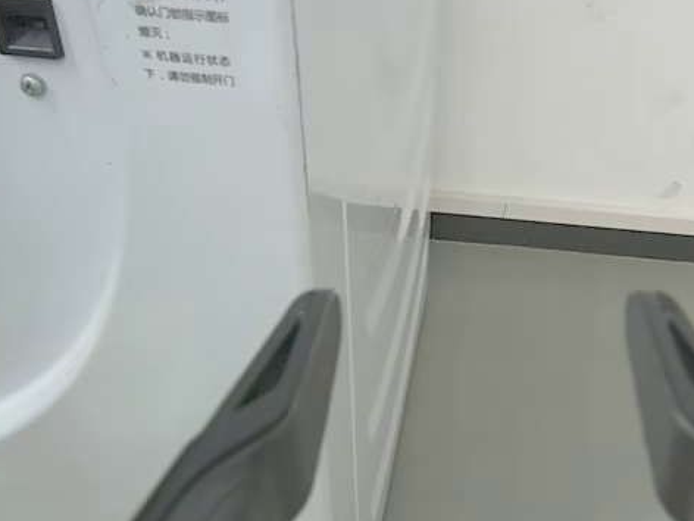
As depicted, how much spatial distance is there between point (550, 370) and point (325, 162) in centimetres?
56.6

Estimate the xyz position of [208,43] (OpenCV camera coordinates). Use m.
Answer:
(-0.043, -0.068, 0.240)

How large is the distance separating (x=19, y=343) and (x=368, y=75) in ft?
0.697

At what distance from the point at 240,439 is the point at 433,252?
89.8 cm

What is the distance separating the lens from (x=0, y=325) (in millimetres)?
374

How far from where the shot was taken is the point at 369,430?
49.4 cm

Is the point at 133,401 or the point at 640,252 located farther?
the point at 640,252

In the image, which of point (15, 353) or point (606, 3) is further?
point (606, 3)

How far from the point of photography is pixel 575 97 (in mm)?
830

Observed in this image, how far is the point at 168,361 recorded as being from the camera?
333mm

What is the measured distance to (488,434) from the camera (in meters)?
0.718

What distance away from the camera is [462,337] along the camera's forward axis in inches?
33.00

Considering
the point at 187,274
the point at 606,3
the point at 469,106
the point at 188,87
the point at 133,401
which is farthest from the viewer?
the point at 469,106

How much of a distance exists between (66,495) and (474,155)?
2.085ft

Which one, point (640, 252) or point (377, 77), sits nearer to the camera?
point (377, 77)

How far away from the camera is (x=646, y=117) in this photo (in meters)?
0.820

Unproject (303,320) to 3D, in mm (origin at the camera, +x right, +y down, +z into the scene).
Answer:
(-6, 8, 105)

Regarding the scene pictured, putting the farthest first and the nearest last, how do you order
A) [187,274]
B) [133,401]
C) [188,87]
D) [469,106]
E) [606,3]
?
1. [469,106]
2. [606,3]
3. [133,401]
4. [187,274]
5. [188,87]

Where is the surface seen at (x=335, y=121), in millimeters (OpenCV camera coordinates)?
(-4, -57, 302)

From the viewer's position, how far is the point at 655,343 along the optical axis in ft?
0.314

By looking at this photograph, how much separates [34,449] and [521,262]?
0.680 m

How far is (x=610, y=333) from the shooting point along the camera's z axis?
823 millimetres
